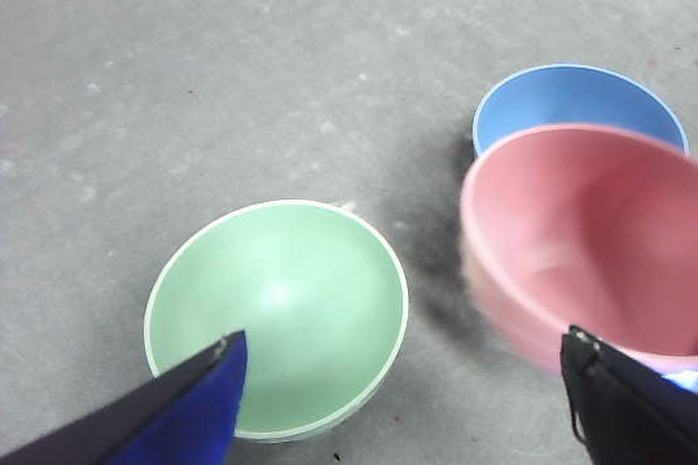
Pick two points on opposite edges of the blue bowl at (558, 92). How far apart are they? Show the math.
True span ≈ 14.1 cm
Edge pixels: (477, 109), (667, 108)
Span in the image = √((667 − 477)² + (109 − 108)²) = 190 px
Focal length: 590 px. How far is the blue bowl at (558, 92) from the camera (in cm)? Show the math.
Depth = focal length × true span ÷ span in the image = 590 × 14.1 ÷ 190 = 43.8 cm
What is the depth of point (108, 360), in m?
0.397
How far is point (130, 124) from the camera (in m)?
0.516
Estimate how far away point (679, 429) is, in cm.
8.7
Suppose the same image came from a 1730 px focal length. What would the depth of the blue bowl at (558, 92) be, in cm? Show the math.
Depth = focal length × true span ÷ span in the image = 1730 × 14.1 ÷ 190 = 128.4 cm
